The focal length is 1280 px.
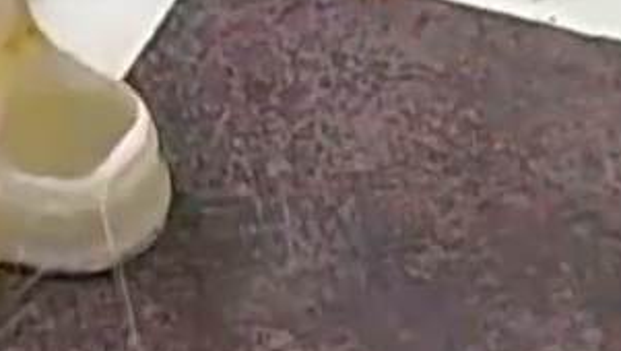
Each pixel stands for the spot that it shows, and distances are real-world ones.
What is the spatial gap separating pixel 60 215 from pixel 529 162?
21.6 cm

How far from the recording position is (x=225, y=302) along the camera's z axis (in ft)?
1.72

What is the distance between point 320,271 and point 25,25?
0.551 ft

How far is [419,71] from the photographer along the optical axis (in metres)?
0.63

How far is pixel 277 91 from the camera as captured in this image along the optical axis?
0.61m

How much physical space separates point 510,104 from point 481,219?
0.252ft

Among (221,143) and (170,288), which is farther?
(221,143)

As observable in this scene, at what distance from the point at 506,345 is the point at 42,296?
0.19m

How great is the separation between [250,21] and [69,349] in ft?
0.70

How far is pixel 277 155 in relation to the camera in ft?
1.91

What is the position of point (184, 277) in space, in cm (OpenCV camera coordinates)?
(-5.2, 4.2, 53.2)

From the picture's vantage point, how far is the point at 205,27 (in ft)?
2.09

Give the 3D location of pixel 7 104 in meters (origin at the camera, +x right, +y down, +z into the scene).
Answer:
(-0.124, -0.029, 0.512)

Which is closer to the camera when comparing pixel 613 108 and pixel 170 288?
pixel 170 288

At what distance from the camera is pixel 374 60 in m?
0.63

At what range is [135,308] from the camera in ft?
1.70

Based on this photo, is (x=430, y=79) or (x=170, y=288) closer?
(x=170, y=288)

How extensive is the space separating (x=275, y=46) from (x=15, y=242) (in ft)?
0.59

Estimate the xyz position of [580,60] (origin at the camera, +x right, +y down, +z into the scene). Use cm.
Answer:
(13.2, -5.7, 64.1)

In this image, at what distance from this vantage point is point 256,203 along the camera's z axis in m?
0.56

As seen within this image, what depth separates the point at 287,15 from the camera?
65.0 cm
